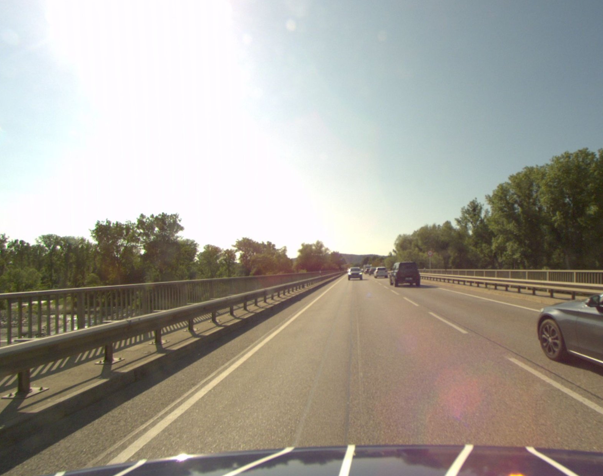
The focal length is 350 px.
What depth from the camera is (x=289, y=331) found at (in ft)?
30.6

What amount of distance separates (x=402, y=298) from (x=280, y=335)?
9455 mm

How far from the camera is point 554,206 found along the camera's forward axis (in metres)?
72.8

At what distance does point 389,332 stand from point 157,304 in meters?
5.78

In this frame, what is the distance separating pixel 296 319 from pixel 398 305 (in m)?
4.76

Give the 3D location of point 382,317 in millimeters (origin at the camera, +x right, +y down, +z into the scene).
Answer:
(2663, 2584, 10773)

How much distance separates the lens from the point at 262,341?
26.7ft

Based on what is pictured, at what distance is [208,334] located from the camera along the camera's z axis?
8.47 meters

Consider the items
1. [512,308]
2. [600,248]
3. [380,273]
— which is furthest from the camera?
[600,248]

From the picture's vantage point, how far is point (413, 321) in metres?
9.65

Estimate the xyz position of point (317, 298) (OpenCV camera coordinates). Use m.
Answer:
(0.97, 3.38, 18.76)

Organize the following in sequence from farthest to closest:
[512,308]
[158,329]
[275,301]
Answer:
[275,301] > [512,308] > [158,329]

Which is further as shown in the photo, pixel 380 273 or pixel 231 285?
pixel 380 273

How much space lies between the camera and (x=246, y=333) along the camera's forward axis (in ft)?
30.5

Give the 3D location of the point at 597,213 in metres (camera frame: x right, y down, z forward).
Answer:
(63.07, -5.40, 66.55)

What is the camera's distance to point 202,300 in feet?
37.7

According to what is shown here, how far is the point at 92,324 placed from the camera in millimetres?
6942

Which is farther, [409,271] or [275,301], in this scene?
[409,271]

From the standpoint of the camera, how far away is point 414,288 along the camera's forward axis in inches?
907

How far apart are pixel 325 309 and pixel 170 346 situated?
25.1 ft

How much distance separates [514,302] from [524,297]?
0.77 metres

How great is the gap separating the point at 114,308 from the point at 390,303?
10.5 metres

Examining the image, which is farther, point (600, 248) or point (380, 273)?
point (600, 248)
